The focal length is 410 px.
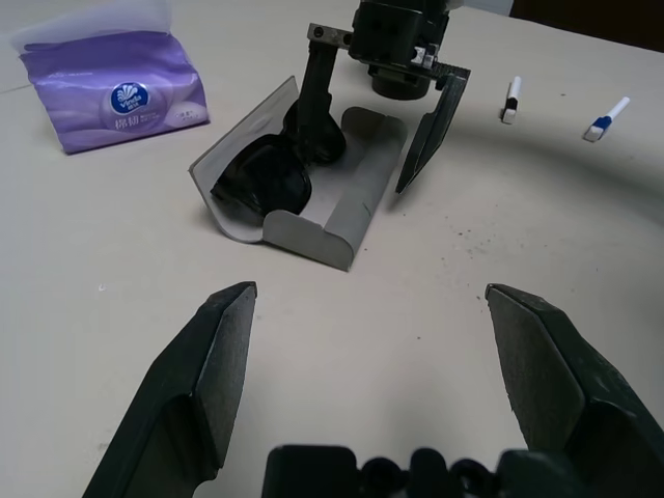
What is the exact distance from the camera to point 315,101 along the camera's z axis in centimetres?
26.5

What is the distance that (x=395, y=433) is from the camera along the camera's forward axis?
174 mm

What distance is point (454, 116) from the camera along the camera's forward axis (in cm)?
38.9

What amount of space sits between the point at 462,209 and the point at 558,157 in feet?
0.41

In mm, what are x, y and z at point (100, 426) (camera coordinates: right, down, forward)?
(-98, 75, 170)

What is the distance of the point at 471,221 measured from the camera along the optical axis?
278mm

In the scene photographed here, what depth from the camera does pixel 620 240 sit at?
0.27 metres

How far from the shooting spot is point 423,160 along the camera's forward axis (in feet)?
0.85

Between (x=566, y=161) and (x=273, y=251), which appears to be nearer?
(x=273, y=251)

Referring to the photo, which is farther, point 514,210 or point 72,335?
point 514,210

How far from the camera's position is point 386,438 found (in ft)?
0.56

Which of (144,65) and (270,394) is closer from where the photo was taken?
(270,394)

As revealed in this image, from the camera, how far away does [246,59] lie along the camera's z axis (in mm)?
475

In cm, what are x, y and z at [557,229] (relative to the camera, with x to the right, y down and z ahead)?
(15.3, -1.3, 27.4)

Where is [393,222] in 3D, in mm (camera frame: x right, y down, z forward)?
(41, -18, 274)

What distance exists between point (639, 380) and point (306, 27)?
56.2 cm

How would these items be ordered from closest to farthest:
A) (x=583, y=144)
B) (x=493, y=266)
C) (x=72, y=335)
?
(x=72, y=335) < (x=493, y=266) < (x=583, y=144)

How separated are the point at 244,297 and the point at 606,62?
60.3cm

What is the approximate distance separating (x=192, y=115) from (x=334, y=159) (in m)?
0.13

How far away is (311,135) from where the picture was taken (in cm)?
27.4

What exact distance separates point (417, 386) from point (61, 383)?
163mm

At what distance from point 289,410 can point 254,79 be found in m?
0.36

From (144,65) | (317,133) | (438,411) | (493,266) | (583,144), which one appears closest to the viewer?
(438,411)
